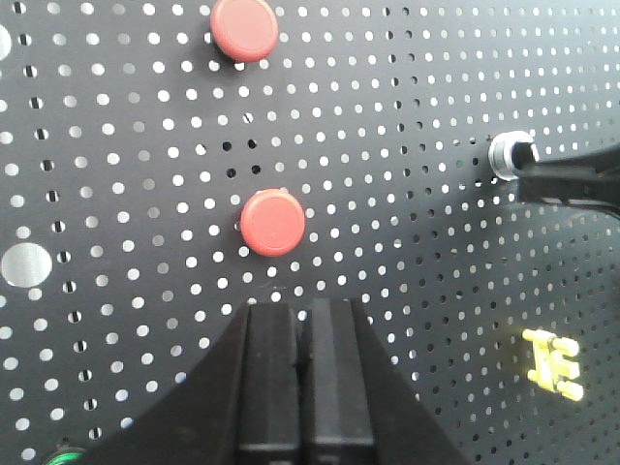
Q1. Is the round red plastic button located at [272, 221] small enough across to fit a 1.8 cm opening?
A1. no

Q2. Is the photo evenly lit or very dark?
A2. Fairly evenly lit

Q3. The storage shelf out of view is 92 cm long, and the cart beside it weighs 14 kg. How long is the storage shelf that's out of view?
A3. The storage shelf is 92 cm long.

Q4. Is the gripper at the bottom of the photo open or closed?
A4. The gripper looks closed, with its two dark fingers together.

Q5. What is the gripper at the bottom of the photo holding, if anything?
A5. It doesn't appear to be holding anything.

